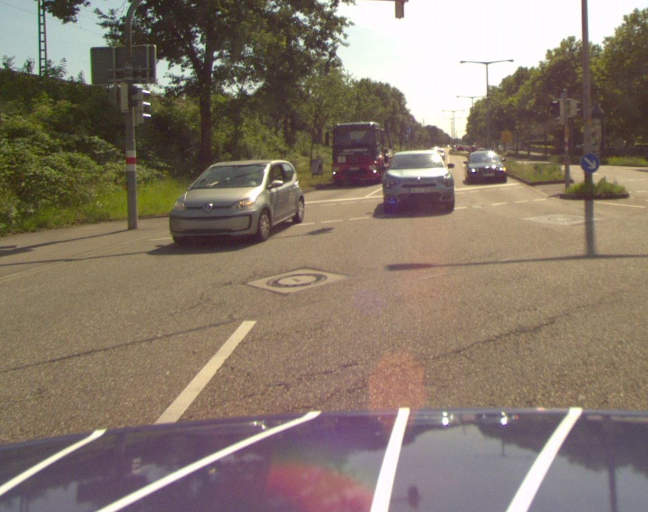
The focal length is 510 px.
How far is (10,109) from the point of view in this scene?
51.8 ft

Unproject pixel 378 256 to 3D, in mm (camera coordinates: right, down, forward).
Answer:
(925, -2, 8034)

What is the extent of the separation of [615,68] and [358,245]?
50312 millimetres

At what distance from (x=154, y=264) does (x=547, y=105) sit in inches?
2007

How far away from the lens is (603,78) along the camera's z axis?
4382 cm

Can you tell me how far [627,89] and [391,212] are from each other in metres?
45.3

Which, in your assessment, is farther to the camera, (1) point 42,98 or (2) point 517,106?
(2) point 517,106

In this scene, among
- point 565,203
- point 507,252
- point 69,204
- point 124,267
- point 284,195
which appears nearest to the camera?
point 507,252

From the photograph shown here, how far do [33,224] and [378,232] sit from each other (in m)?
7.86

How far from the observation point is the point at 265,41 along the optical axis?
2243 centimetres

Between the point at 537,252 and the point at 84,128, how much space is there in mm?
15700

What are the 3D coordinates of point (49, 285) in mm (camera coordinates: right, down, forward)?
(-3598, 313, 7833)

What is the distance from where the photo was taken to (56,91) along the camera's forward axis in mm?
20445

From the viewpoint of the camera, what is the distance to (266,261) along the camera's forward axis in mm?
8395

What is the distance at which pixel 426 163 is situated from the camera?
1424 centimetres

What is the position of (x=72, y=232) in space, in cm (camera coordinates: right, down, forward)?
(-572, -68, 1320)

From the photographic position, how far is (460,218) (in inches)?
469

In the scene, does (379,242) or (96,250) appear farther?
(96,250)

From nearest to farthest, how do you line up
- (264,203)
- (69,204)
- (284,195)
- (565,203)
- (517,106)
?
1. (264,203)
2. (284,195)
3. (565,203)
4. (69,204)
5. (517,106)

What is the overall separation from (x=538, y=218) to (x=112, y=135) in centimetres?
1555

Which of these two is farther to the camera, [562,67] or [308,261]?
[562,67]

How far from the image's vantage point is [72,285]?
7819 mm

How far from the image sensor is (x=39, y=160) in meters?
15.2
